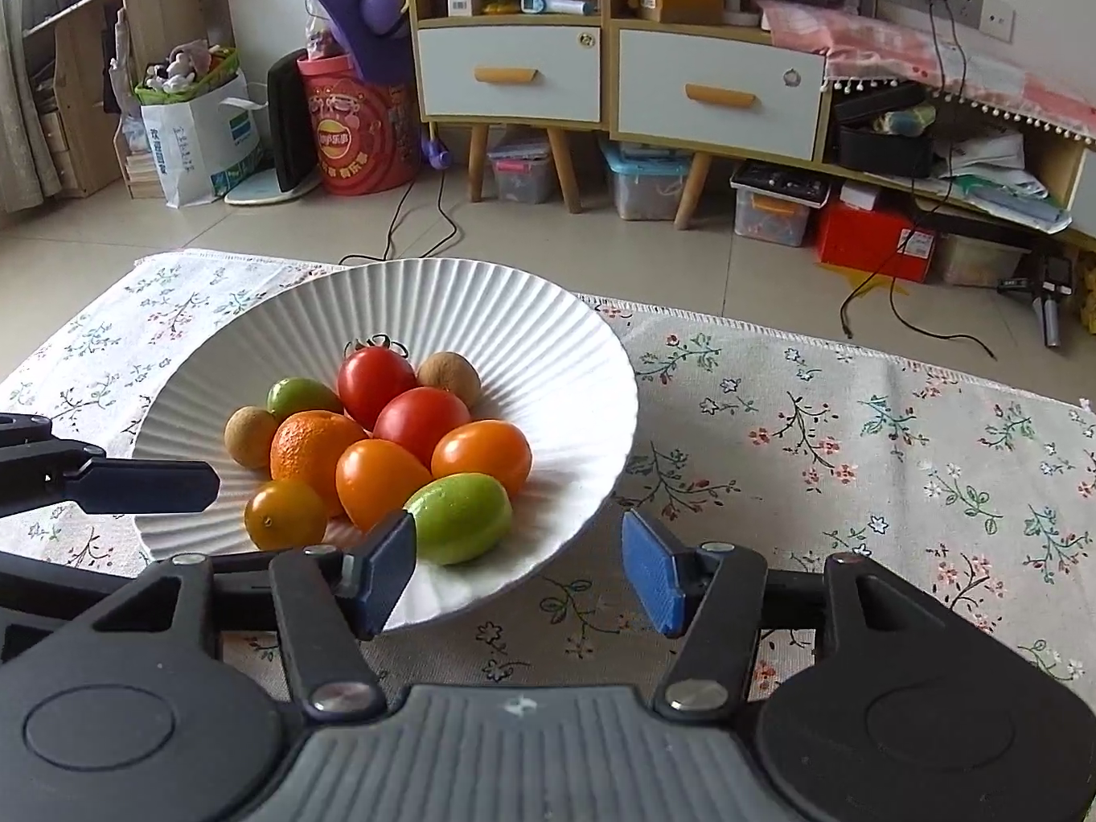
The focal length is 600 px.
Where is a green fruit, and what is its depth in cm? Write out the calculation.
Location: (463, 512)
Opposite edges: (450, 476), (471, 558)
Span in the image = sqrt((471 - 450)^2 + (558 - 476)^2) = 85 px
Actual span: about 2.6 cm
Distance from the camera = focal length * actual span / span in the image = 600 * 2.6 / 85 = 18.4 cm
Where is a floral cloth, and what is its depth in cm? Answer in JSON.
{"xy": [1007, 502], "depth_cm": 21.2}
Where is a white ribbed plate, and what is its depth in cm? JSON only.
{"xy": [556, 375], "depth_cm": 25.3}
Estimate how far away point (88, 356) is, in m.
0.342
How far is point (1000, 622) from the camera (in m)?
0.169
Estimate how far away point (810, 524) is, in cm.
22.3
